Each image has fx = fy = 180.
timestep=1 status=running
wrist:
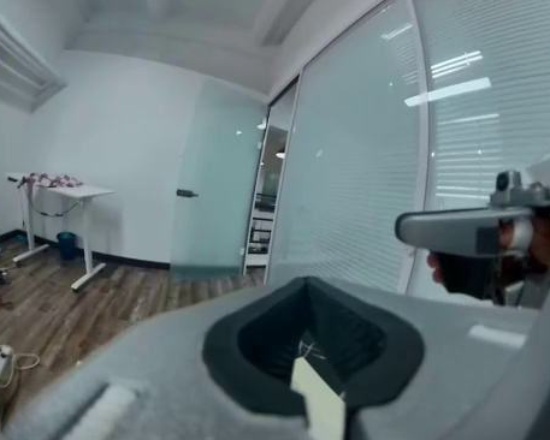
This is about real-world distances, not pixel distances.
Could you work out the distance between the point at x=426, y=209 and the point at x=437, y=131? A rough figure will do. 0.26 m
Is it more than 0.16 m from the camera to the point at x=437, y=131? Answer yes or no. yes
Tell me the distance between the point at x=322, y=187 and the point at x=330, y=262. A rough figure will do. 0.39 m
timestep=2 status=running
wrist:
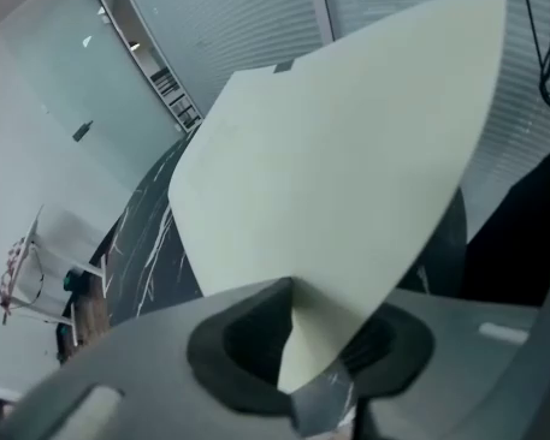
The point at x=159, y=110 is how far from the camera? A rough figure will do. 1.56 m
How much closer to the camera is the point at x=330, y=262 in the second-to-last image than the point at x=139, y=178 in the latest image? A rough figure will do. 0.82 m
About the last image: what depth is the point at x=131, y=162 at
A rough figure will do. 1.56 m
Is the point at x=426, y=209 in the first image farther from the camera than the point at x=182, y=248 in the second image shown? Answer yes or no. yes
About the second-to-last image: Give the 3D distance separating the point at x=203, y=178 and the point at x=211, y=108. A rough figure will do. 0.82 m
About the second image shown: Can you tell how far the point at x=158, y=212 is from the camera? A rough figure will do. 0.41 m
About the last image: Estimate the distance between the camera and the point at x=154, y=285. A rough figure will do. 0.30 m
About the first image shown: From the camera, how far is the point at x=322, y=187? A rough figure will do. 0.94 m
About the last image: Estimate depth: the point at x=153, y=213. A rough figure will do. 0.41 m
